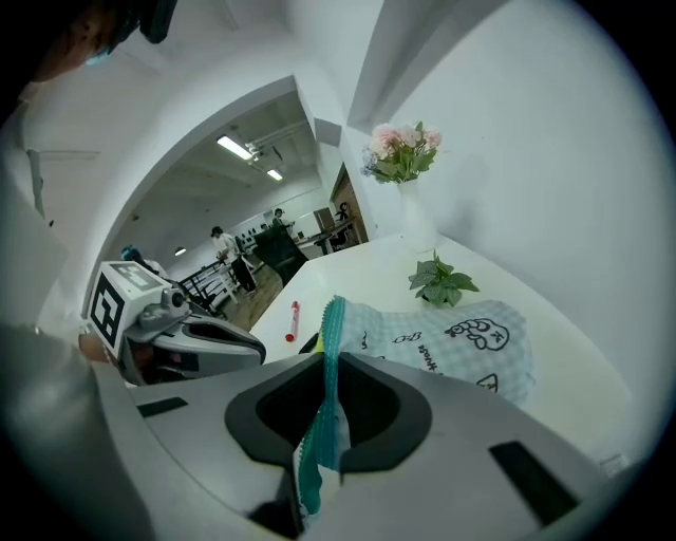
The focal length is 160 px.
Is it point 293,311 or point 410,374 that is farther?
point 293,311

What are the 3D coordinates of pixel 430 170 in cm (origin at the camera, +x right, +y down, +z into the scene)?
(42.6, -46.1, 57.4)

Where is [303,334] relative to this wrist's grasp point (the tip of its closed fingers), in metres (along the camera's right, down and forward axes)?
(-0.053, 0.065, 0.195)

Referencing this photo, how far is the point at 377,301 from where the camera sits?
311mm

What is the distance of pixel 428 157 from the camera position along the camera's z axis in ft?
1.012

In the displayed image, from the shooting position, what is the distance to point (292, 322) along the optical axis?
0.339m

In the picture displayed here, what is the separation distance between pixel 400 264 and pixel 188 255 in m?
5.400

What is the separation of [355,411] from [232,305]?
150.59 inches

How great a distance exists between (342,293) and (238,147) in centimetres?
379.7

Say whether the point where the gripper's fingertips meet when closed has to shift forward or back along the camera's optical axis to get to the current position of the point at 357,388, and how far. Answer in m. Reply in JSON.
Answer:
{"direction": "back", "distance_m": 0.026}

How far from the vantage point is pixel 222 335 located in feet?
0.513

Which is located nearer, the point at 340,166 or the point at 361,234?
the point at 340,166

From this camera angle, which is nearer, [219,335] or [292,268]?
[219,335]

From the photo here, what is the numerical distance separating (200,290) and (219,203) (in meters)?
3.059

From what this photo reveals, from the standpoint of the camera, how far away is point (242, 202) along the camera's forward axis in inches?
171.41

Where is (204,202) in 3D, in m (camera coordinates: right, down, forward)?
(-3.997, -2.227, 3.892)

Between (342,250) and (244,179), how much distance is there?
4.948m

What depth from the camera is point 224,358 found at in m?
0.115

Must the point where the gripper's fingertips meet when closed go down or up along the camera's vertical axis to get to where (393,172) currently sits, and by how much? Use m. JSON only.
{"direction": "up", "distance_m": 0.315}

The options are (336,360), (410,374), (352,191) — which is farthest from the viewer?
(352,191)

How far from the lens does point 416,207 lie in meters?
0.391

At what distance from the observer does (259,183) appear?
426.0 centimetres

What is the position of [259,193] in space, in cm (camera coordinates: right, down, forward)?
(-229.7, -247.7, 435.5)

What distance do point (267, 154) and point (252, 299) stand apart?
3443mm

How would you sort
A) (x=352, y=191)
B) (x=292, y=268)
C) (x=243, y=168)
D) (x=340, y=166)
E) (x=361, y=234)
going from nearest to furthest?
(x=292, y=268), (x=340, y=166), (x=352, y=191), (x=361, y=234), (x=243, y=168)

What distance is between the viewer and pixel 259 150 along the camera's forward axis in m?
2.829

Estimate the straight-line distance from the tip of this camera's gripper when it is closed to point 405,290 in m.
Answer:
0.254
